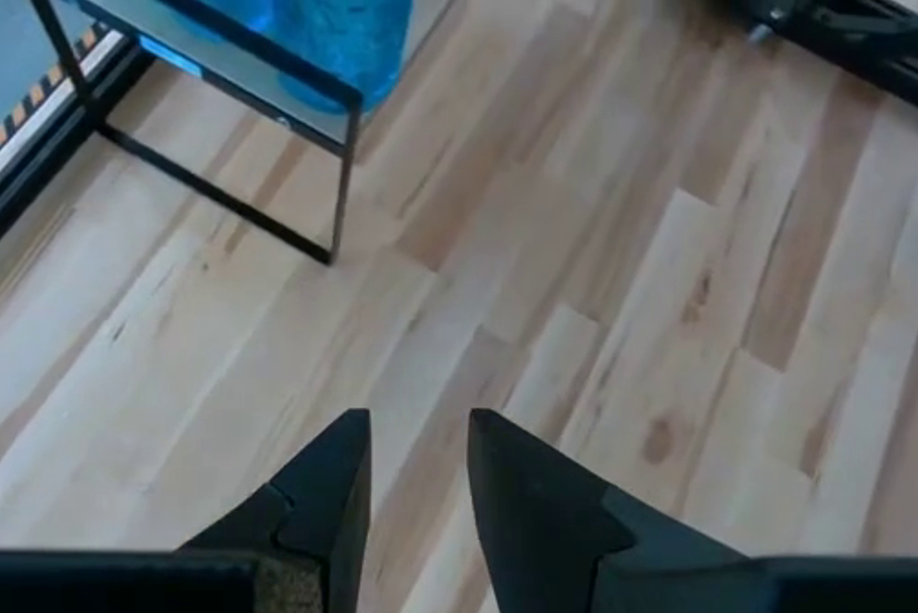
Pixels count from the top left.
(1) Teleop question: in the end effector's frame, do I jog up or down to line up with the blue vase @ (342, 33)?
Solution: up
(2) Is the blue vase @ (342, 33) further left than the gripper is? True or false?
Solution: true
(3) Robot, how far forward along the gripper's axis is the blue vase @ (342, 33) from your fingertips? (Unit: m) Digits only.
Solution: 0.175
